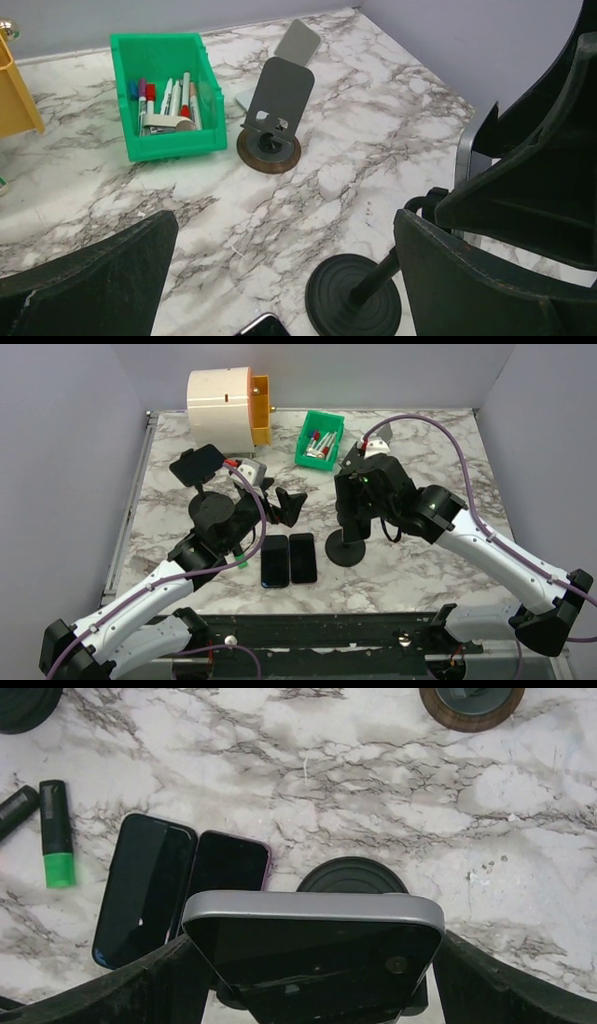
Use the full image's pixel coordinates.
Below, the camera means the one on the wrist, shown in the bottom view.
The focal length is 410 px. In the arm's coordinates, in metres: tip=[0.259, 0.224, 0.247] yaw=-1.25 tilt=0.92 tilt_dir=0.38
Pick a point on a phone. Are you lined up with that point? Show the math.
Phone: at (313, 948)
Where the gripper would land if lowered straight down: (320, 941)
Gap right in the image ≈ 0.002 m
Gap up in the image ≈ 0.000 m
Image right, in the arm's axes = (cos(yaw), sin(yaw)) = (cos(-1.25), sin(-1.25)) = (0.315, -0.949)
Image up, in the arm's axes = (-sin(yaw), cos(yaw)) = (0.949, 0.315)
Move = gap right * image right + gap up * image up = 0.002 * (0.315, -0.949) + 0.000 * (0.949, 0.315) = (0.001, -0.002) m
New position = tip + move = (0.259, 0.224) + (0.001, -0.002) = (0.260, 0.222) m
Distance to move = sqrt(0.001^2 + (-0.002)^2) = 0.002 m
Lined up (within 0.02 m)? 0.002 < 0.02, so yes
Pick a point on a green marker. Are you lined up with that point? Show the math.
Green marker: at (57, 834)
Where the gripper would land if lowered straight down: (320, 941)
Gap right in the image ≈ -0.282 m
Gap up in the image ≈ 0.089 m
Image right, in the arm's axes = (cos(yaw), sin(yaw)) = (cos(-1.25), sin(-1.25)) = (0.315, -0.949)
Image up, in the arm's axes = (-sin(yaw), cos(yaw)) = (0.949, 0.315)
Move = gap right * image right + gap up * image up = -0.282 * (0.315, -0.949) + 0.089 * (0.949, 0.315) = (-0.004, 0.296) m
New position = tip + move = (0.259, 0.224) + (-0.004, 0.296) = (0.255, 0.520) m
Distance to move = sqrt((-0.004)^2 + 0.296^2) = 0.296 m
Lined up (within 0.02 m)? 0.296 >= 0.02, so no
